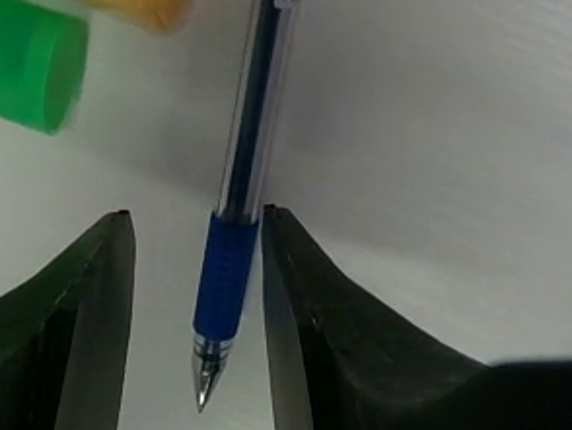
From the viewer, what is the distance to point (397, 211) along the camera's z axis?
161 mm

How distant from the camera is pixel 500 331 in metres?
0.168

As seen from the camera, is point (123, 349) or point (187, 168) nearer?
point (123, 349)

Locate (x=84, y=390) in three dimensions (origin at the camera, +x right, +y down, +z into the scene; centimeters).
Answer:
(-2.5, 2.2, 9.8)

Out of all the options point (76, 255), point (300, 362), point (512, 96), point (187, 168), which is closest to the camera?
point (300, 362)

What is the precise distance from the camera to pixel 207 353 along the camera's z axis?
183mm

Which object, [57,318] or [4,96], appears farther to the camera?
[4,96]

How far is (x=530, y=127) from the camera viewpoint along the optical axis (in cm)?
14.7

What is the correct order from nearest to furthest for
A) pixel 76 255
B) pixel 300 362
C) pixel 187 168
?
pixel 300 362 < pixel 76 255 < pixel 187 168

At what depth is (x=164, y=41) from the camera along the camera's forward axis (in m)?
0.156

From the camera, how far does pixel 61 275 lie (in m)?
0.107

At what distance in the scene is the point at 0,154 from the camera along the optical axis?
0.584 ft

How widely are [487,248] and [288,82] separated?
5.2 centimetres

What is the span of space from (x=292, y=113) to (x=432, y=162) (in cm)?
2.9

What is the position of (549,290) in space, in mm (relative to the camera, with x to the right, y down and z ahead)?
(53, 15, 162)

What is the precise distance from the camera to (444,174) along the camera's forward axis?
0.510 ft

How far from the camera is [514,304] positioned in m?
0.165

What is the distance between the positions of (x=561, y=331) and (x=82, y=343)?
0.107 meters

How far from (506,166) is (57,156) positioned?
98 millimetres

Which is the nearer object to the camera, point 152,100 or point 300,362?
point 300,362

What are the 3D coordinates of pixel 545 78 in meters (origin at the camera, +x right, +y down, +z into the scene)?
(0.047, -0.025, 0.143)

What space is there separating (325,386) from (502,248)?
98 millimetres

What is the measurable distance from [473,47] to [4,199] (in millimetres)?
114
